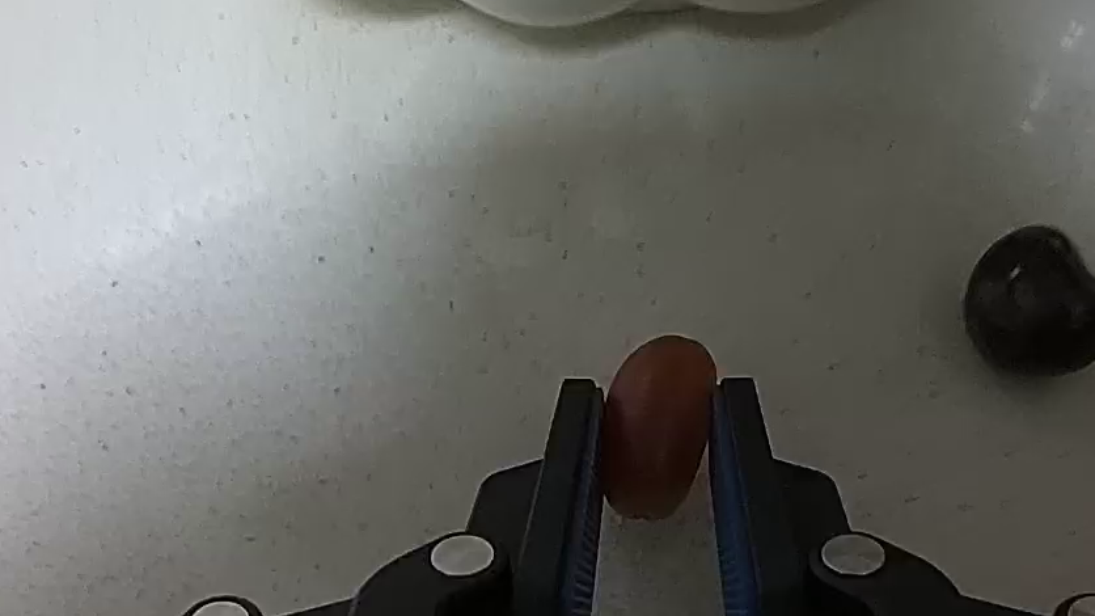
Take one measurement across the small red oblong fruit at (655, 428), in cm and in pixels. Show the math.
Actual span ≈ 2.9 cm
Edges: (643, 518), (668, 335)
Span in the image = √((668 − 643)² + (518 − 335)²) = 185 px
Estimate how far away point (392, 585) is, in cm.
6.9
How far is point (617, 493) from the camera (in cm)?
11.4
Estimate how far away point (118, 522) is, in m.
0.116
